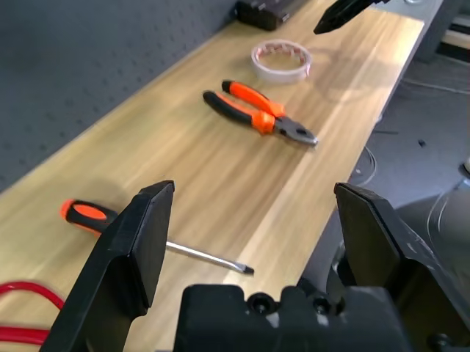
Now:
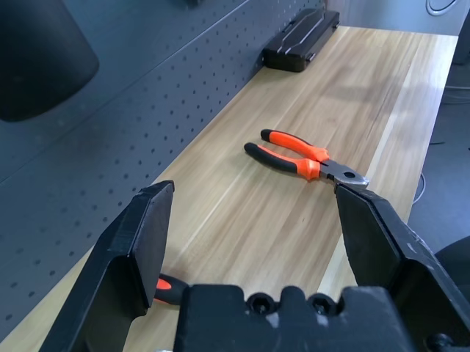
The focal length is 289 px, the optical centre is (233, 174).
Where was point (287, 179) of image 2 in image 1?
[241, 130]
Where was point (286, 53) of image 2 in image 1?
[259, 9]
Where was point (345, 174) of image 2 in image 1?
[297, 130]
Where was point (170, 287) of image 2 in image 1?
[105, 217]
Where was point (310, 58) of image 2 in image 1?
[283, 18]
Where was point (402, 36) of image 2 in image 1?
[374, 14]
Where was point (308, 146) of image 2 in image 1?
[266, 100]
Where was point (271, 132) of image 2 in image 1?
[232, 83]
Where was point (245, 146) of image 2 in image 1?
[204, 94]
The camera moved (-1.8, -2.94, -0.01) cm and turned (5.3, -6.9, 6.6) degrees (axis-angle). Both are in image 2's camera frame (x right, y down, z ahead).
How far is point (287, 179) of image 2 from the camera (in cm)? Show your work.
Same point in image 1: (241, 130)
Lens distortion: small
With the camera's turn undone = (241, 130) rotated by (-5.3, 6.9, -6.6) degrees = (272, 154)
Parallax in y = 154 - 179 = -25 px
Pixels from centre = 154 - 174 = -20 px
Depth = (focal length * move down - pixels from centre * move ahead) / parallax = (289 * (-2.94) - (-20) * (-0.01)) / (-25) = (-849.66 - 0.2) / (-25) = -849.86 / (-25) = 34.0 cm
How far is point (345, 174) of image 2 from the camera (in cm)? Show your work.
Same point in image 1: (297, 130)
Lens distortion: small
With the camera's turn undone = (297, 130) rotated by (-5.3, 6.9, -6.6) degrees = (330, 147)
Parallax in y = 147 - 174 = -27 px
Pixels from centre = 147 - 174 = -27 px
Depth = (focal length * move down - pixels from centre * move ahead) / parallax = (289 * (-2.94) - (-27) * (-0.01)) / (-27) = (-849.66 - 0.27) / (-27) = -849.93 / (-27) = 31.5 cm
